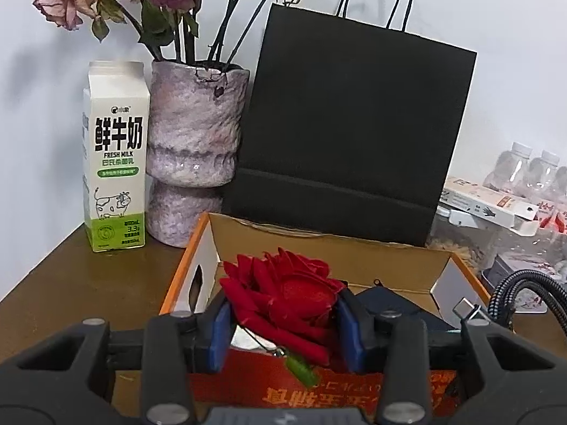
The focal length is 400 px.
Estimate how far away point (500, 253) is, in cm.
54.8
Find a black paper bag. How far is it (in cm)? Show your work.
Pixel: (350, 126)
Opposite edges: (325, 232), (374, 26)
Span in the image = √((374 − 325)² + (232 − 26)²) = 212 px
True span ≈ 25.6 cm
Distance from the camera = focal length × true span / span in the image = 400 × 25.6 / 212 = 48.3 cm
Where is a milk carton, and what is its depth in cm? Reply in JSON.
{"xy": [116, 97], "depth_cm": 41.5}
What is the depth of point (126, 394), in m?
0.28
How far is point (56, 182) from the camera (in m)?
0.62
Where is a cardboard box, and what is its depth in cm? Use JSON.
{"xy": [434, 280], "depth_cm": 51.2}
